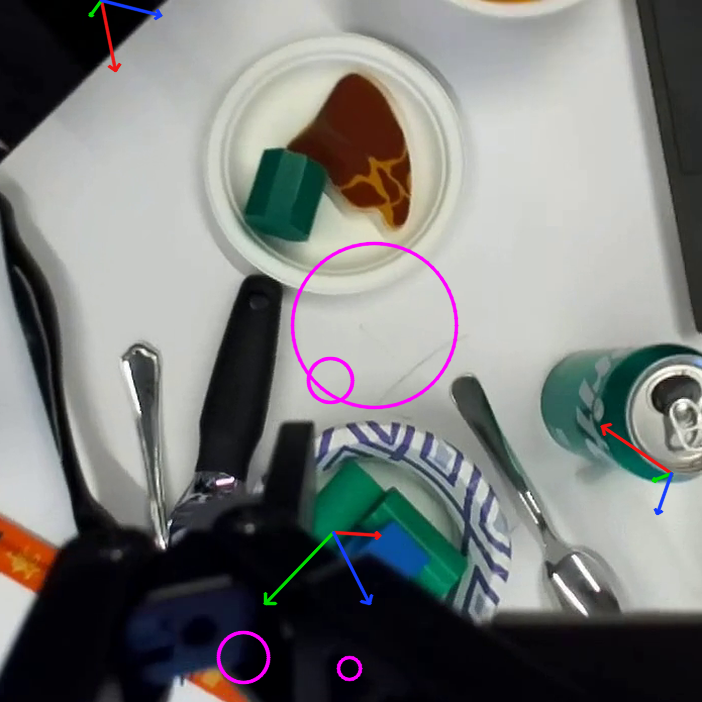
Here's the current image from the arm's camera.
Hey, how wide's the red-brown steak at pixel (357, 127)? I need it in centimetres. 6.9 cm
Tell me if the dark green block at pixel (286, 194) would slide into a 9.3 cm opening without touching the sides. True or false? True
